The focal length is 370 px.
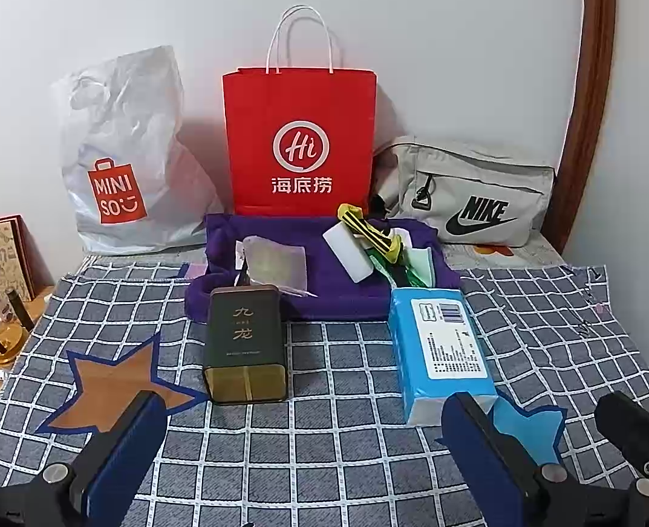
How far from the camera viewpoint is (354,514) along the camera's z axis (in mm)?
264

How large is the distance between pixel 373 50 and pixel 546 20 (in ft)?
1.28

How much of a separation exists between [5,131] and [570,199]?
1.27 metres

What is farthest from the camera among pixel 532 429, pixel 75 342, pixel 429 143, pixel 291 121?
pixel 429 143

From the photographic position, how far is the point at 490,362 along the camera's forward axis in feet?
1.36

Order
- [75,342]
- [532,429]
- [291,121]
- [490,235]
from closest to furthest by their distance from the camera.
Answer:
1. [532,429]
2. [75,342]
3. [291,121]
4. [490,235]

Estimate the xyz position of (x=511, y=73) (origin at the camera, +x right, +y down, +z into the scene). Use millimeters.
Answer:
(377, -388, 610)

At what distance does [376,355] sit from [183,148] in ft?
1.32

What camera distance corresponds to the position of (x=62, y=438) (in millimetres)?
283

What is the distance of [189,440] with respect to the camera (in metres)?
0.31

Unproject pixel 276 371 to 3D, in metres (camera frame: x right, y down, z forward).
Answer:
(-0.045, 0.100, 0.333)

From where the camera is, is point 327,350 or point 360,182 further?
point 360,182

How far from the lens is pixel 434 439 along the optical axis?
12.98 inches

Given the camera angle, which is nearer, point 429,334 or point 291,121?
point 429,334

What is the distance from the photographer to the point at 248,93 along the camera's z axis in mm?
500

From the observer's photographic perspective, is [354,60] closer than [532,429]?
No

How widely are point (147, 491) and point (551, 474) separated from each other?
32.7 centimetres

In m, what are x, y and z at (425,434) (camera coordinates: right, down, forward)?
(0.103, 0.169, 0.335)

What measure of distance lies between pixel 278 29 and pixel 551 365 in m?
0.66

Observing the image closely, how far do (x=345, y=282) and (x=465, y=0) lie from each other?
57.1cm

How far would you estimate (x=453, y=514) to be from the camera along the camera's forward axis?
0.861 feet

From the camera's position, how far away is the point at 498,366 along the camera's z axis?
41.1 centimetres

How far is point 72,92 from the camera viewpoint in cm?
38.8
